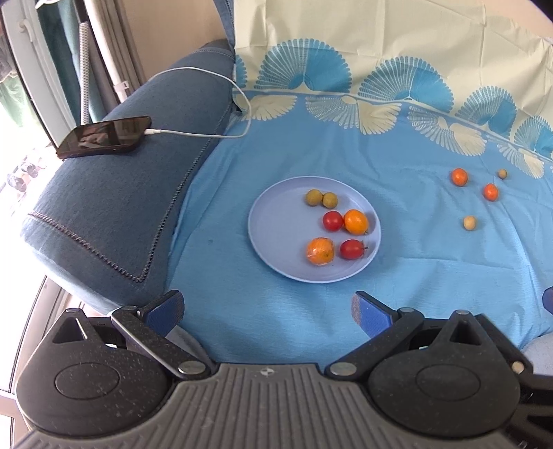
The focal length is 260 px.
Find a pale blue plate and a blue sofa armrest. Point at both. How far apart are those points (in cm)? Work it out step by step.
Pale blue plate: pixel (283, 223), depth ≈ 39.6 cm
Blue sofa armrest: pixel (99, 228), depth ≈ 25.6 cm
Difference across the image ≈ 22.2 cm
Depth difference = 39.6 − 25.6 = 14.0 cm
Distance = √(difference across the image² + depth difference²) = √(22.2² + 14.0²) = 26.2 cm
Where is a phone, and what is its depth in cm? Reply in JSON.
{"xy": [114, 136], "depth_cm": 30.6}
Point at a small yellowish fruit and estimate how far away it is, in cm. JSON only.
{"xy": [469, 222], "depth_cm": 36.3}
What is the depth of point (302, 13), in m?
0.48
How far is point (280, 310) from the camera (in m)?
0.32
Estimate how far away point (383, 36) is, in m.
0.48
